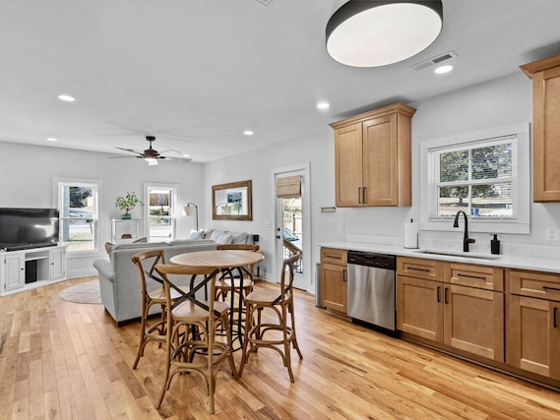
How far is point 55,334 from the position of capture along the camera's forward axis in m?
3.43

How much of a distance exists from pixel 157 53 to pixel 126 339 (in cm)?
281

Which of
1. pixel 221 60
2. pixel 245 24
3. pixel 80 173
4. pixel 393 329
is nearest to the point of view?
pixel 245 24

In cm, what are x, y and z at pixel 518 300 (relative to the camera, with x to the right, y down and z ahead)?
(188, 72, 251)

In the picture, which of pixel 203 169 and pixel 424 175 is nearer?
pixel 424 175

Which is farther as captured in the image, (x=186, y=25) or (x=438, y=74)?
(x=438, y=74)

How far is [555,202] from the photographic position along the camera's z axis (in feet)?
8.45

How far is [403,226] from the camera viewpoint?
389 cm

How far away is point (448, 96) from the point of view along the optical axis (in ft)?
11.4

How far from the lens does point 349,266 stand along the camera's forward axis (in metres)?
3.76

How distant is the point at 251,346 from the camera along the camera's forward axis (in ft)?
9.39

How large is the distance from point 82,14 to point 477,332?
12.6 feet

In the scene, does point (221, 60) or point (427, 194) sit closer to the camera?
point (221, 60)

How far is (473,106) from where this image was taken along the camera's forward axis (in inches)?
129

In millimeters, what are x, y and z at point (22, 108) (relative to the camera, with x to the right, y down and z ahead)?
(-3196, -1256, 3889)

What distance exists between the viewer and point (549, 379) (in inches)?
95.5

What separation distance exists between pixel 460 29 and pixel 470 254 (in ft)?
6.62

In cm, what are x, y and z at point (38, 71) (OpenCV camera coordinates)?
(-220, -127, 287)

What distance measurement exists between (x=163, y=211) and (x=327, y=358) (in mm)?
5972

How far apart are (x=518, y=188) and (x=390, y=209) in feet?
4.39

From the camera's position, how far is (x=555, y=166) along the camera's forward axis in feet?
8.35

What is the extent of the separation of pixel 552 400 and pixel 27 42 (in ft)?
15.4

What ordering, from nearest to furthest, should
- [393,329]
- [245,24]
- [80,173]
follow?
[245,24] → [393,329] → [80,173]
